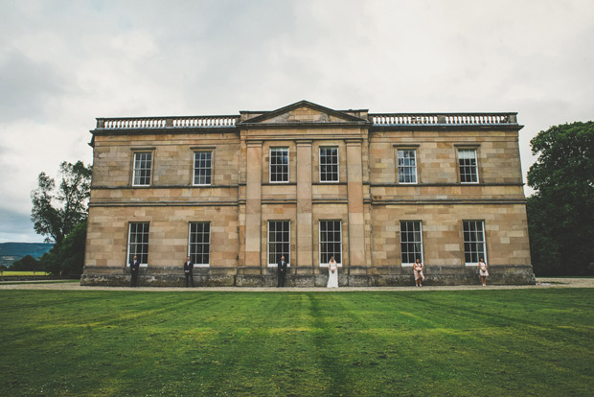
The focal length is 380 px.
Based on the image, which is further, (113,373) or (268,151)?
(268,151)

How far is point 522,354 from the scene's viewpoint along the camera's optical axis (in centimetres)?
523

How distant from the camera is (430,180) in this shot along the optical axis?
22.1 metres

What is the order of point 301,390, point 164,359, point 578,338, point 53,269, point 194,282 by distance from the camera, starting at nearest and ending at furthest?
point 301,390, point 164,359, point 578,338, point 194,282, point 53,269

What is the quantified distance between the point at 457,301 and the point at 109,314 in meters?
9.99

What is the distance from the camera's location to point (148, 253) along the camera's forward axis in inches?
858

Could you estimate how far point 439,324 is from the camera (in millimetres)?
7566

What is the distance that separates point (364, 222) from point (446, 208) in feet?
16.5

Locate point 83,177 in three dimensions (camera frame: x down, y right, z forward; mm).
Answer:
(-2465, -25508, 44875)

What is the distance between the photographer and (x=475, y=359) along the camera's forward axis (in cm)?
499

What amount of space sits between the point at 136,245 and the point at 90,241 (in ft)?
9.09

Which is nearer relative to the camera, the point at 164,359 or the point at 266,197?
the point at 164,359

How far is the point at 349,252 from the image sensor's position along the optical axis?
813 inches

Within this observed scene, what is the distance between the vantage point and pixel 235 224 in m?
21.8

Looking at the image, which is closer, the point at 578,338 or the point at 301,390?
the point at 301,390

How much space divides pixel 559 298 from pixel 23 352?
14.6m

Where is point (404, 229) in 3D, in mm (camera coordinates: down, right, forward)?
(1803, 6242, 21719)

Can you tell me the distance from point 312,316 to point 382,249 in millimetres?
13384

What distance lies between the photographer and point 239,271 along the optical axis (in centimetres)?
2055

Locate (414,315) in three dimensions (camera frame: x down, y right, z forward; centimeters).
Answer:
(277, 279, 891)

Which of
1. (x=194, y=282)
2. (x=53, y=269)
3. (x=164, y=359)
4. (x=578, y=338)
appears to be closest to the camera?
(x=164, y=359)

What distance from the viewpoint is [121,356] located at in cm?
516

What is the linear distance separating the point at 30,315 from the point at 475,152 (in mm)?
22435
